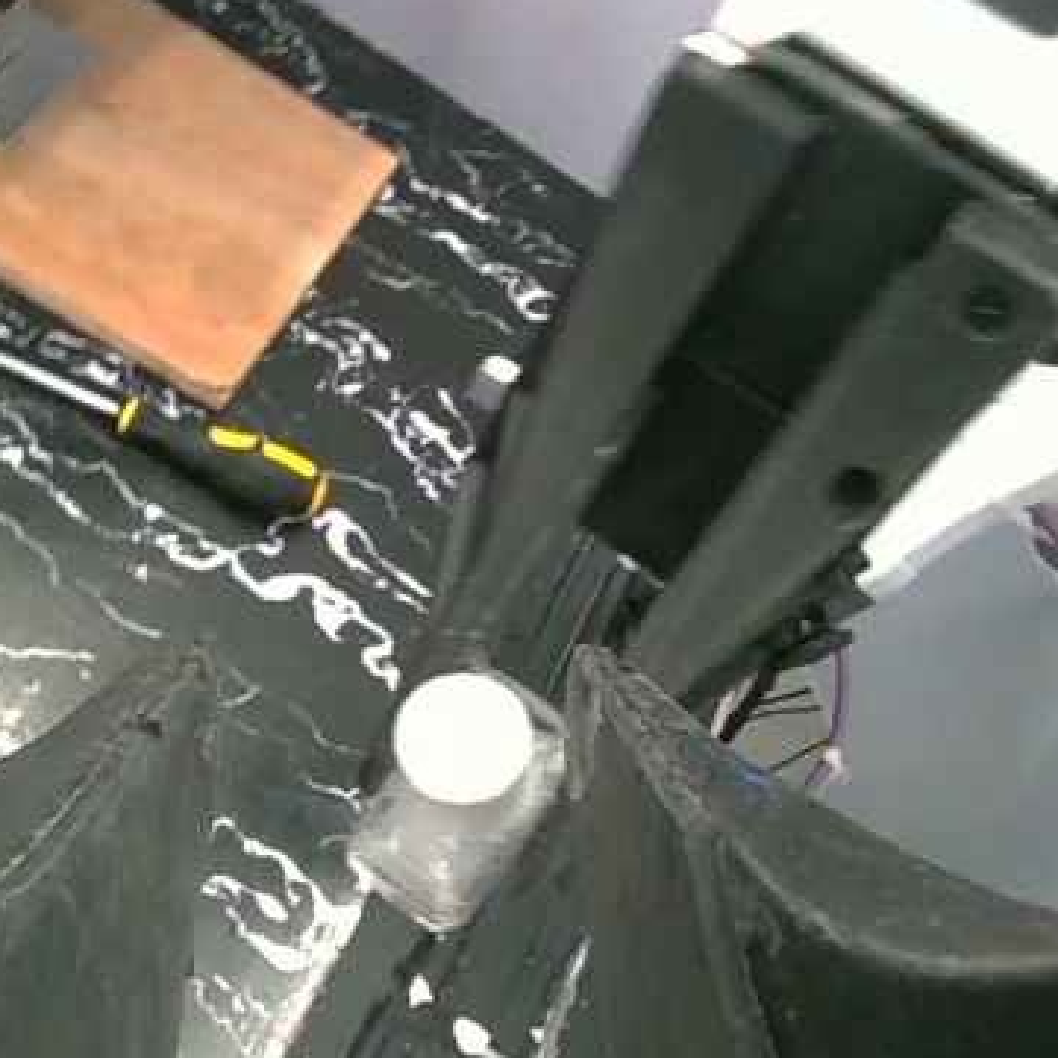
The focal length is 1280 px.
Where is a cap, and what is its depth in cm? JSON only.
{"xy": [459, 721], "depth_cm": 15.5}
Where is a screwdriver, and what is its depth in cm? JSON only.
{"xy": [268, 480], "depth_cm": 60.6}
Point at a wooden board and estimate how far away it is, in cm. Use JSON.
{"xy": [166, 210], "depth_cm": 68.1}
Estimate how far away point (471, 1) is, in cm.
77.4
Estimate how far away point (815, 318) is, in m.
0.21
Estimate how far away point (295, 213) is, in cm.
71.4
